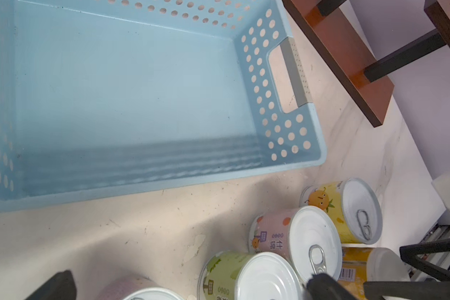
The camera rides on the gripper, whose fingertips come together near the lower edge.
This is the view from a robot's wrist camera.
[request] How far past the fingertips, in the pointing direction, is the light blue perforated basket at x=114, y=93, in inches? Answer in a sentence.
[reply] The fingertips would draw level with the light blue perforated basket at x=114, y=93 after a forward move of 7.5in.
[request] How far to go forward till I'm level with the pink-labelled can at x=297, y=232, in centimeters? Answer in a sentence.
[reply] The forward distance from the fingertips along the gripper's axis to the pink-labelled can at x=297, y=232 is 11.7cm.
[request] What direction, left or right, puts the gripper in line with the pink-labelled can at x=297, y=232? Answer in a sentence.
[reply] The lateral correction needed for the pink-labelled can at x=297, y=232 is to the right.
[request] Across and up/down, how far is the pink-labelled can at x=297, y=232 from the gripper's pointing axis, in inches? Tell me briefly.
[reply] It's 4.0in right and 3.5in down in the gripper's frame.
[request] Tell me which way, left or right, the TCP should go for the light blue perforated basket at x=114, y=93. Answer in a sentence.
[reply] In the photo, the light blue perforated basket at x=114, y=93 is found to the left of the gripper.
